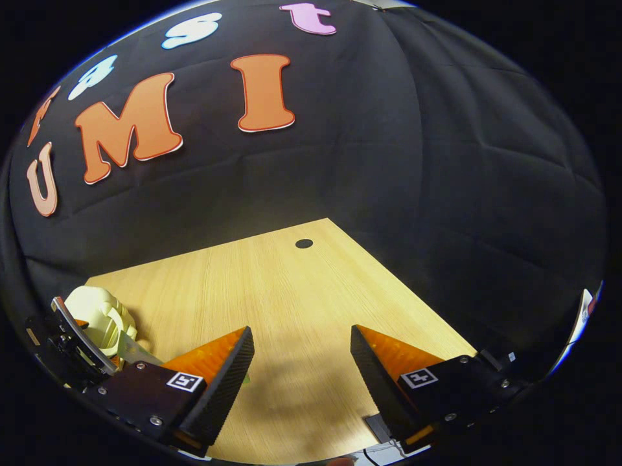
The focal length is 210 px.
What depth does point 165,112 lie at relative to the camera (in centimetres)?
35.1

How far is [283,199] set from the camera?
2.088 ft

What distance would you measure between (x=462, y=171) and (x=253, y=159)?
1.978 feet

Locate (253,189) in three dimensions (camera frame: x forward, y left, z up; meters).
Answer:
(0.584, 0.167, 0.145)

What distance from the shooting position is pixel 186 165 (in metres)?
0.464

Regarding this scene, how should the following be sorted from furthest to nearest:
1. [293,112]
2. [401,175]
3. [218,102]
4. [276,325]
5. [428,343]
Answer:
[401,175]
[293,112]
[218,102]
[276,325]
[428,343]

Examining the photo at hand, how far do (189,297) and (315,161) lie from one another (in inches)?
21.92

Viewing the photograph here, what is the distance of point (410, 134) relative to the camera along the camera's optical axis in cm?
53.1

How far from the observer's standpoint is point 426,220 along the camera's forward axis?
61.8cm

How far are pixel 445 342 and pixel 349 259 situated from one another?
0.327 meters

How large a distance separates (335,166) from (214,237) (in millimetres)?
469

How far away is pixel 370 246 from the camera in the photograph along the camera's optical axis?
817 mm

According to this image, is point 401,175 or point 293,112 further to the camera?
point 401,175

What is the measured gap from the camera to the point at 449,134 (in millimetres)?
437

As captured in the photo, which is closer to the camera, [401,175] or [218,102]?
[218,102]

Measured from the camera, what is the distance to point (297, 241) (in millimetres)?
622

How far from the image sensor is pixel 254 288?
44.7 cm

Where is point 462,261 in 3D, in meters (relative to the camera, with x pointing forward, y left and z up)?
(0.539, -0.497, -0.100)

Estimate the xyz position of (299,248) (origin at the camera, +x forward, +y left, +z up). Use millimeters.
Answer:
(583, 33, -51)

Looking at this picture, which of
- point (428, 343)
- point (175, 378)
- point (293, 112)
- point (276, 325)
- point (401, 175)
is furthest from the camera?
point (401, 175)

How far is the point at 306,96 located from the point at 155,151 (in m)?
0.452

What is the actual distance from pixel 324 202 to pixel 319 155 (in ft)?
0.594

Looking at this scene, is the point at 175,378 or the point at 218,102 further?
the point at 218,102
